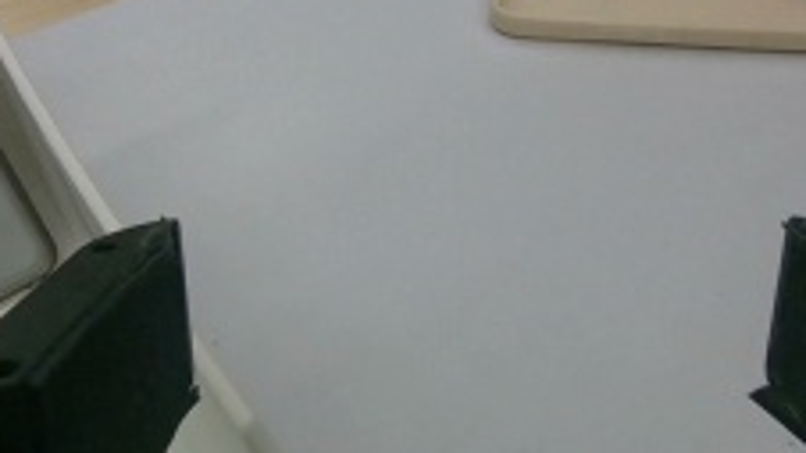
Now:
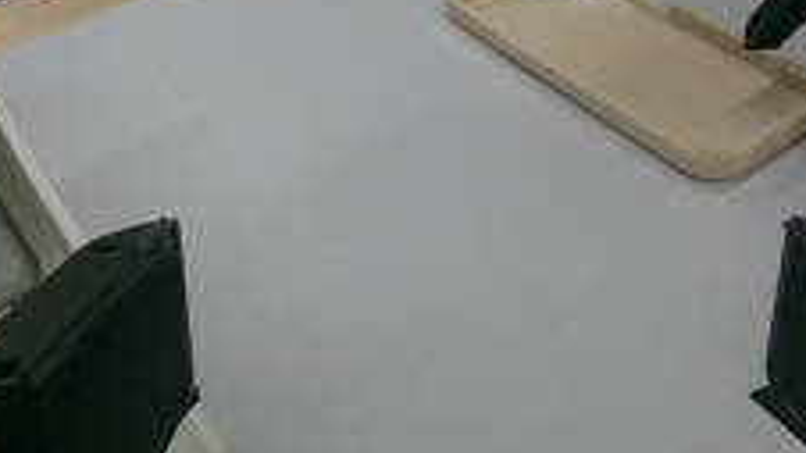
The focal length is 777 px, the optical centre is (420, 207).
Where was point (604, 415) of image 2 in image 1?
[618, 408]
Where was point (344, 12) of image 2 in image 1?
[359, 4]
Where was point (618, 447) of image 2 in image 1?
[633, 440]
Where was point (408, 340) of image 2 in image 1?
[423, 331]
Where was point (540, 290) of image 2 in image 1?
[555, 284]
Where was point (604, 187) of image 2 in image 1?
[619, 182]
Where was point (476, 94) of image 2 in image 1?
[491, 88]
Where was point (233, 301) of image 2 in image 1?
[249, 289]
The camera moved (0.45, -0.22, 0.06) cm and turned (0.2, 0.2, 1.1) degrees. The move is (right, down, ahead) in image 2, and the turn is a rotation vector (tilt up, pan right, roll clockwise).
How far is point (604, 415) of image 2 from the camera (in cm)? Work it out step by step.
Match in image 1: (618, 408)
Lens distortion: small
Corrected for the turn = (618, 408) rotated by (-0.2, -0.2, -1.1) degrees = (619, 407)
Parallax in x = 619 - 604 = 15 px
Pixels from centre = 619 - 420 = 199 px
Depth = (focal length · move right - pixels from centre · move ahead) / parallax = (777 · 0.45 - 199 · 0.06) / 15 = (349.65 - 11.94) / 15 = 337.71 / 15 = 22.5 cm
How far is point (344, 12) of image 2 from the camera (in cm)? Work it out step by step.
Match in image 1: (359, 4)
Lens distortion: small
Corrected for the turn = (359, 4) rotated by (-0.2, -0.2, -1.1) degrees = (352, 8)
Parallax in x = 352 - 344 = 8 px, too small to triangulate
Depth ≈ 38.7 cm
